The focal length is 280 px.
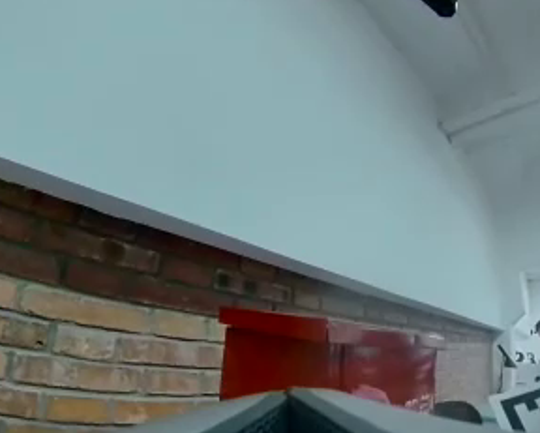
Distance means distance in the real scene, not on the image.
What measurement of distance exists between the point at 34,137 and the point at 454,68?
7.482 ft

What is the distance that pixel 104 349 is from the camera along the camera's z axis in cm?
43.7

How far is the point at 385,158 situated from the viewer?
104.7 cm

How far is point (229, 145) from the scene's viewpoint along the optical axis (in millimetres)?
569

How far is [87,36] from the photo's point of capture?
41.9 centimetres

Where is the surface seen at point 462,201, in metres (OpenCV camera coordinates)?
(1.352, -0.134, 1.768)

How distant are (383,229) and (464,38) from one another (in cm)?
159.1

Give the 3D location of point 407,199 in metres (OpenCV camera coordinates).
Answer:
(0.565, -0.078, 1.096)

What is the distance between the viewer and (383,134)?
1.101m

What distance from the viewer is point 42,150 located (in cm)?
34.7

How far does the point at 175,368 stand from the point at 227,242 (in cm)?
27.5

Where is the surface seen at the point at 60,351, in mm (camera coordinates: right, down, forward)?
(-361, 220, 391)

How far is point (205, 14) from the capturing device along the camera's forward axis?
0.612 m

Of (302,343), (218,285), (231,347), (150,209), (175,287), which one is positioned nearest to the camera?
(302,343)

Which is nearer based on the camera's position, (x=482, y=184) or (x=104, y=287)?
(x=104, y=287)

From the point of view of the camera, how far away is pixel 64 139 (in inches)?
14.61

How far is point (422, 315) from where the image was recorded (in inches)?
49.55

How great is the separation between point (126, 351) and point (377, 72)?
147.1cm

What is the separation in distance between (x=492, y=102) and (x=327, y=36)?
1.506 meters

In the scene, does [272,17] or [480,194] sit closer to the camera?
[272,17]

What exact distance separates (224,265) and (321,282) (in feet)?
1.099

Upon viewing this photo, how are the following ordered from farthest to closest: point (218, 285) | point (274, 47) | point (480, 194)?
1. point (480, 194)
2. point (274, 47)
3. point (218, 285)

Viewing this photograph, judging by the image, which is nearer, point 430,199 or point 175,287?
point 175,287
